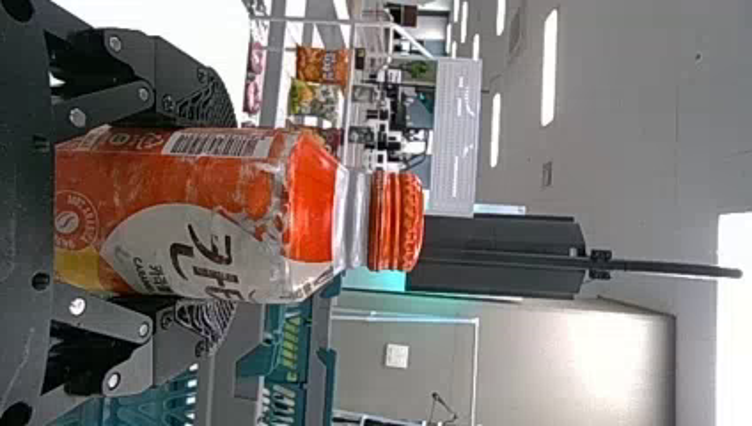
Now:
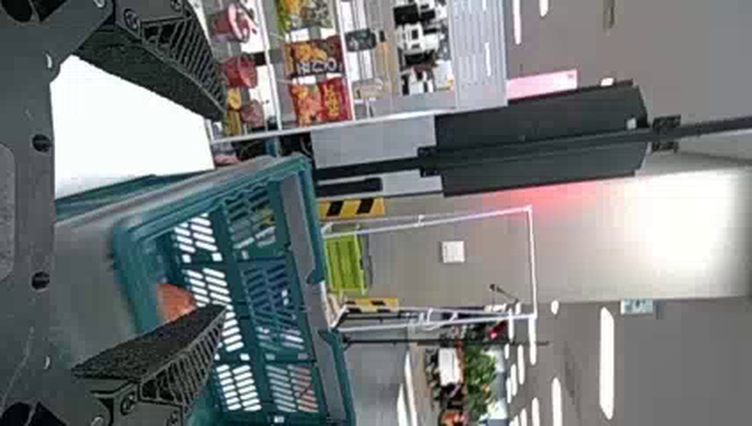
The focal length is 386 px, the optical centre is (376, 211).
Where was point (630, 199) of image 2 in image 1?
[563, 329]
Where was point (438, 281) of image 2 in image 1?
[379, 386]
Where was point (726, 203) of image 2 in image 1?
[642, 346]
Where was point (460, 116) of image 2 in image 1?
[433, 218]
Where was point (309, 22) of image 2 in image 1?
[315, 112]
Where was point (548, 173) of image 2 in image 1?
[502, 283]
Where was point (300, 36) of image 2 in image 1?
[308, 122]
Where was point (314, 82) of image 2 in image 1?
hidden
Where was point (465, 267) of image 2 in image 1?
[407, 374]
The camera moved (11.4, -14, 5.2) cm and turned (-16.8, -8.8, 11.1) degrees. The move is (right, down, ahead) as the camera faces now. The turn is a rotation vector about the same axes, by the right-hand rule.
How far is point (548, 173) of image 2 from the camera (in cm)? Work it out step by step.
In image 1: (502, 283)
Lens distortion: small
With the camera's turn undone = (502, 283) rotated by (16.8, 8.8, -11.1) degrees = (573, 137)
Parallax in y = 137 - 173 = -36 px
Pixels from centre = 137 - 211 = -74 px
Depth = (focal length × move down - pixels from centre × move ahead) / parallax = (386 × (-14) - (-74) × 5.2) / (-36) = (-5404 - (-384.8)) / (-36) = -5019.2 / (-36) = 139.4 cm
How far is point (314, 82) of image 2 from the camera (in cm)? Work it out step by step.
In image 1: hidden, so can't triangulate
Estimated depth ≈ 148.1 cm
